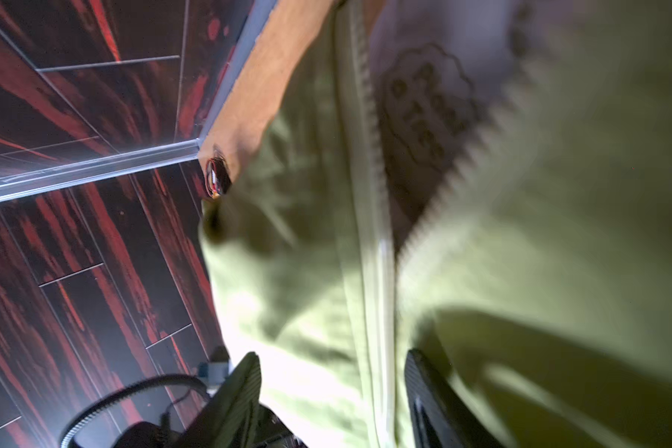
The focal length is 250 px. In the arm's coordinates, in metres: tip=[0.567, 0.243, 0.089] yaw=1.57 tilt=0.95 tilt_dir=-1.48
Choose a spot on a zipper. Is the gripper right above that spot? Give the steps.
Zipper: pixel (383, 349)
Spot straight below the gripper: (363, 336)
Gap right in the picture: about 0.008 m
Gap up in the picture: about -0.002 m
Picture right, in the arm's axes = (cos(yaw), sin(yaw)) = (cos(1.57), sin(1.57)) = (0.001, 1.000)
Picture up, in the arm's axes = (-sin(yaw), cos(yaw)) = (-1.000, 0.001)
Move = gap right * picture right + gap up * picture up = 0.008 * (0.001, 1.000) + (-0.002) * (-1.000, 0.001) = (0.002, 0.008) m
Goal = tip + move = (0.567, 0.243) + (0.002, 0.008) = (0.569, 0.251) m
Length of the move = sqrt(0.002^2 + 0.008^2) = 0.008 m
Lined up (within 0.02 m)? 0.008 < 0.02, so yes
